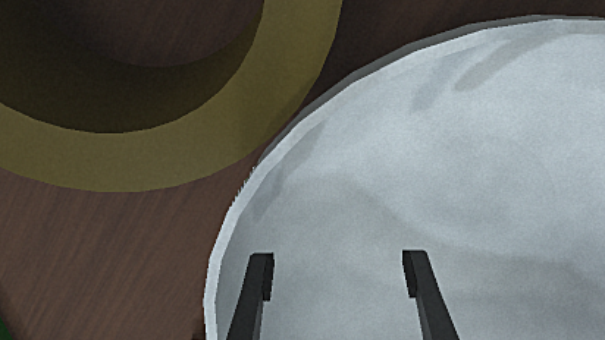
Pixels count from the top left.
Operator: How big a vertical shift, in the gripper's frame, aims the gripper at the roll of tape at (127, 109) (inches)?
Robot: Up 1.8 inches.
Operator: The bowl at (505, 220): still ahead of the fingertips after they advance 3 inches in the direction they face?
Robot: No.
Operator: Would the gripper still be short of the spot at (200, 268) after advancing 0.61 inches in the direction it points?
Robot: Yes.
Operator: What's the along-axis gap between the gripper tips and the spot at (320, 128) (inches)?
Robot: Approximately 0.6 inches.
Operator: What's the z-distance of the roll of tape from the camera (inches)?
Robot: Approximately 5.5 inches.
Operator: sideways offset the roll of tape vs gripper
[inches]
Robot: Left 2.2 inches.
Operator: From the jaws, how far left or right is the bowl (inches)?
Robot: Right 2.5 inches.
Operator: Left or right of the claw is the spot at (200, 268)?
Robot: Left.
